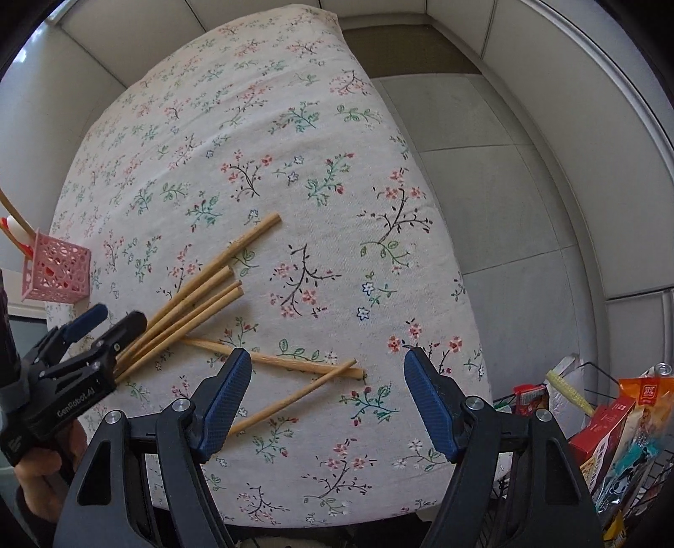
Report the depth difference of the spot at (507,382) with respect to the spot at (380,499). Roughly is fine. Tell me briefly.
by 0.27 m
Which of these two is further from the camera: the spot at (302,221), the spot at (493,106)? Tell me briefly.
Looks like the spot at (493,106).
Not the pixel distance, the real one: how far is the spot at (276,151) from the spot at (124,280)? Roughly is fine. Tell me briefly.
approx 0.22 m
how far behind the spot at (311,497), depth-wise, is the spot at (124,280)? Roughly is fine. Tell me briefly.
0.06 m.
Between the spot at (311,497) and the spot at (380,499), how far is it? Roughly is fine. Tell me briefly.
I get 0.06 m.
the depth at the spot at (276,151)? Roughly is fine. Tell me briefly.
I'd say 0.21 m.
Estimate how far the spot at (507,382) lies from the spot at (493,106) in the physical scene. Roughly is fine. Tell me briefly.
Somewhere around 0.74 m.
